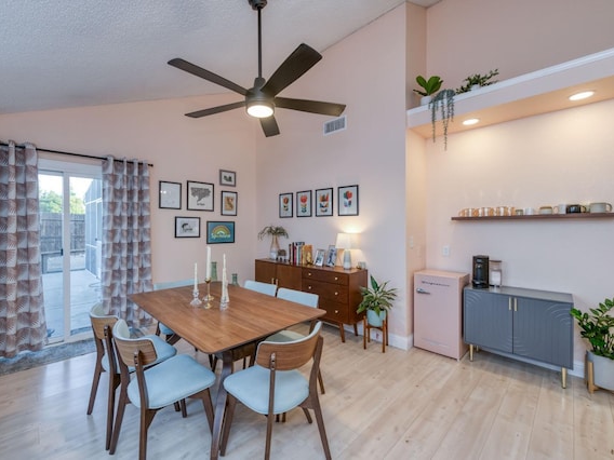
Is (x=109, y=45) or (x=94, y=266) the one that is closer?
(x=109, y=45)

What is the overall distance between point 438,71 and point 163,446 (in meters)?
4.64

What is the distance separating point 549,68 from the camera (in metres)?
2.47

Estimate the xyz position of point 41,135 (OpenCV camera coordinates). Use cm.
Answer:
(-297, -106, 298)

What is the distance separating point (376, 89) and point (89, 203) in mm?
3892

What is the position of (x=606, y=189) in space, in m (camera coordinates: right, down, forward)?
(2.67, -0.36, 2.67)

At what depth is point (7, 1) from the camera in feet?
4.26

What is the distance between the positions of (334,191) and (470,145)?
5.58 ft

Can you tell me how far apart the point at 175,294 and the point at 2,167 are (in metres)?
2.27

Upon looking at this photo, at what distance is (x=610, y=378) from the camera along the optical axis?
243cm

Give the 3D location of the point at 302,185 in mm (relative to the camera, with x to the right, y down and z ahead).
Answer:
(-92, -708, 4443)

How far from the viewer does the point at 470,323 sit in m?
3.04

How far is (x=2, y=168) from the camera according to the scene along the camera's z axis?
2.72 m

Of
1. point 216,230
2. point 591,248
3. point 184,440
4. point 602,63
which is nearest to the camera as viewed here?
point 184,440

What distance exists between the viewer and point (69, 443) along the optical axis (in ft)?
5.80

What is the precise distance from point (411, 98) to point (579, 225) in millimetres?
2093

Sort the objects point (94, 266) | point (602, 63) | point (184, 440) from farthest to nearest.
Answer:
point (94, 266), point (602, 63), point (184, 440)

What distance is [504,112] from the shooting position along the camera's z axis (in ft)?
9.62

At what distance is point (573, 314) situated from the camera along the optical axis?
2515 millimetres

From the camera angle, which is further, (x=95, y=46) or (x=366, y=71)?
(x=366, y=71)

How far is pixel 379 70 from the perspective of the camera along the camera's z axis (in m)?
3.53

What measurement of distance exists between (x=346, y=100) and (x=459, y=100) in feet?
4.74

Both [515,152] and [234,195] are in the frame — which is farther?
[234,195]
